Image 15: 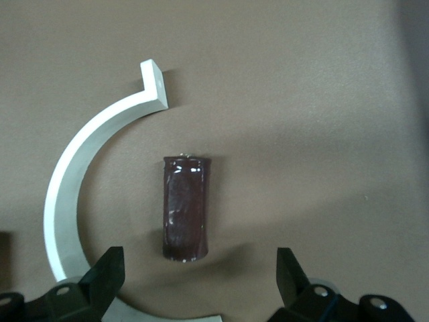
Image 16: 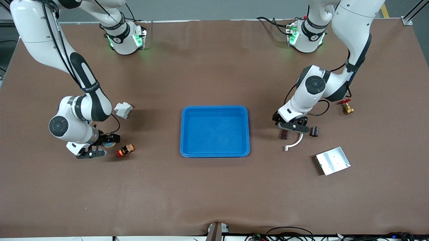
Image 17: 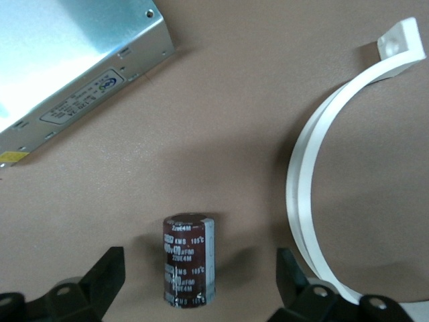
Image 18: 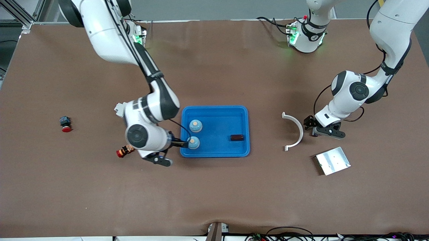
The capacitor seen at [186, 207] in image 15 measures 2.6 centimetres across.
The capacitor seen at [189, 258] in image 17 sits 13.9 centimetres from the camera.
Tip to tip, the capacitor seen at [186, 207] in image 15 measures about 6.4 centimetres.
